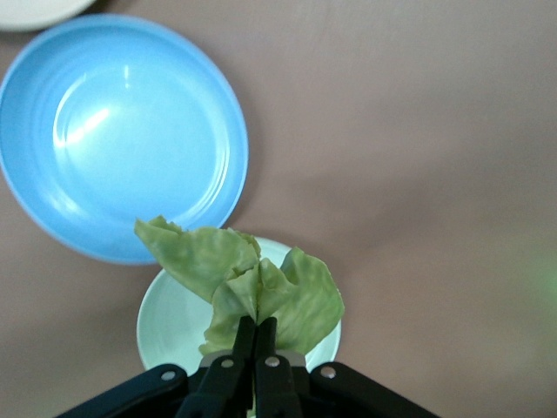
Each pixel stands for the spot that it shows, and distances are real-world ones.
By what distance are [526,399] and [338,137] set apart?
0.386 m

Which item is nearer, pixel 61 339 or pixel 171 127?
pixel 171 127

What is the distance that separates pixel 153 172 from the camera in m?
0.296

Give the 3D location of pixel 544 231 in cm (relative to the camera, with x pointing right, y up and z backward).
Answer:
(27.9, -2.2, -35.3)

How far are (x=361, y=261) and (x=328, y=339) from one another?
0.085m

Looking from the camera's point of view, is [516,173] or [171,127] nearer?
[171,127]

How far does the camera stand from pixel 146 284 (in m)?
0.324

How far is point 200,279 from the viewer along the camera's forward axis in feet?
0.525

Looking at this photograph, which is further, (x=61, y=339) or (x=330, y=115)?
(x=61, y=339)

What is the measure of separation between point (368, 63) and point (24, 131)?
0.294m

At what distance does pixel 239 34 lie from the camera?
278mm

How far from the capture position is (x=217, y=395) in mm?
93

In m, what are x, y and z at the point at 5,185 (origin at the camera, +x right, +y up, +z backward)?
(-0.241, 0.021, -0.293)

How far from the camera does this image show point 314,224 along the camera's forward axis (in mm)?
328

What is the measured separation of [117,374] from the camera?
0.348 metres

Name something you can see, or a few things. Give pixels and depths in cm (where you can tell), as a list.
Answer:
- round beige-white plate [36,10]
- leaf [249,287]: 14.8 cm

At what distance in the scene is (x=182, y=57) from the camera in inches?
10.70

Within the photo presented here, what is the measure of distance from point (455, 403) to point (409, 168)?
28.8cm
